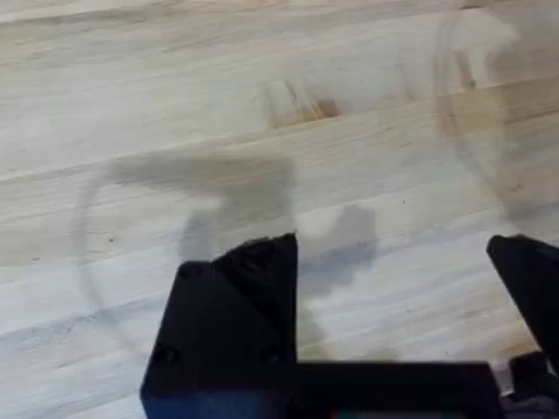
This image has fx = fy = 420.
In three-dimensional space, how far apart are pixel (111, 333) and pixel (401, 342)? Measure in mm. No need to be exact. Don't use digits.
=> three hundred five millimetres
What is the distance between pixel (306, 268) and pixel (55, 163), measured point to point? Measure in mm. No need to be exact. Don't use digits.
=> two hundred sixty-four millimetres
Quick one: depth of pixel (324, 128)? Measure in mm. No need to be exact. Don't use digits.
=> four hundred forty-four millimetres
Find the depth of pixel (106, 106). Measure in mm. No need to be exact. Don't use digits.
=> four hundred eleven millimetres
